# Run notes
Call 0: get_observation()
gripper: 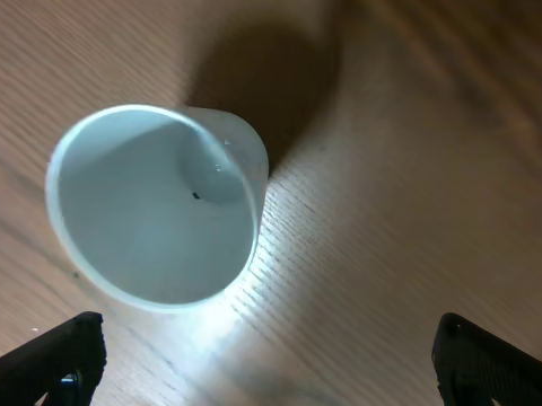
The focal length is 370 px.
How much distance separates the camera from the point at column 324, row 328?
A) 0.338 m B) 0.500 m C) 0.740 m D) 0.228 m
D
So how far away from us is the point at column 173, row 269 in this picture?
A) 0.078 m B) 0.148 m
B
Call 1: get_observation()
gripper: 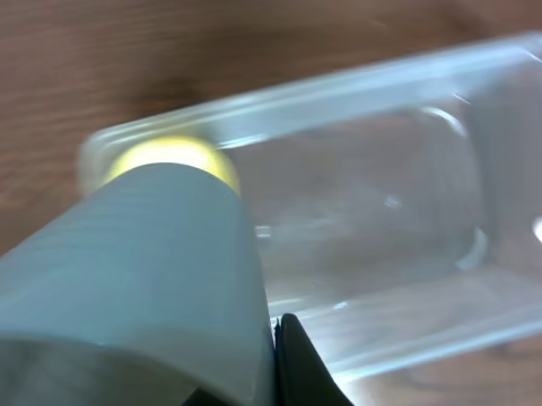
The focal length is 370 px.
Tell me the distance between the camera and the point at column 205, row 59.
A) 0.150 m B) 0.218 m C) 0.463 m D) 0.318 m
D
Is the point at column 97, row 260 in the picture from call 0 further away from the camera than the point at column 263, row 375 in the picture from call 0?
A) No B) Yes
A
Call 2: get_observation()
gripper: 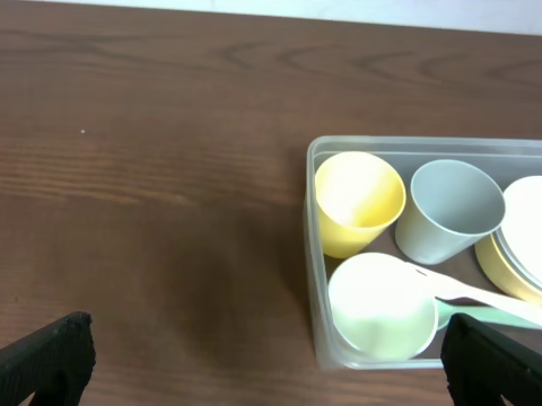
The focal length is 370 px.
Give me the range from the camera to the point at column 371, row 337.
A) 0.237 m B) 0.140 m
A
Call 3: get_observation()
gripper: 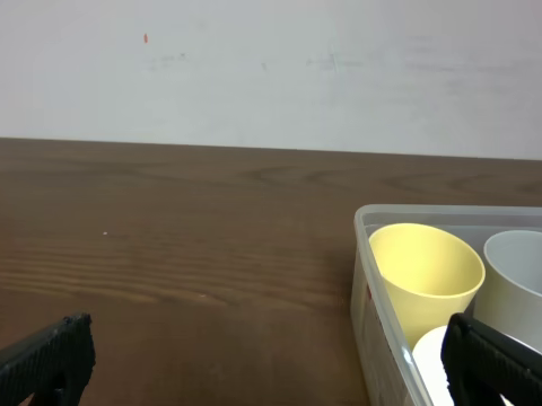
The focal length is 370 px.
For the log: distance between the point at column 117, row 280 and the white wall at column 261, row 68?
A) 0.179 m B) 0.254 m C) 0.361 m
C
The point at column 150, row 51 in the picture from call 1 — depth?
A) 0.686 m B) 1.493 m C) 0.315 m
C
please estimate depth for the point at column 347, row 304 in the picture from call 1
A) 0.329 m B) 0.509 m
A
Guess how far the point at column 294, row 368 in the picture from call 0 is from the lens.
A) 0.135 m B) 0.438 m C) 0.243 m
C
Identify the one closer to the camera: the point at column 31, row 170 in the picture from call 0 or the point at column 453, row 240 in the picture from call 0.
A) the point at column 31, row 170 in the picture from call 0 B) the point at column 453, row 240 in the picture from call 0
B
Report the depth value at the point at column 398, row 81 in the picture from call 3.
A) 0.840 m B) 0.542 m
B
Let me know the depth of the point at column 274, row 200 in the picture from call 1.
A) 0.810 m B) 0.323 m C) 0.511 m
B
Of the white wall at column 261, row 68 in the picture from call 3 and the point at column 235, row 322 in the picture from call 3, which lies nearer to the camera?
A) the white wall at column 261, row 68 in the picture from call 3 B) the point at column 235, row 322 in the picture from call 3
B
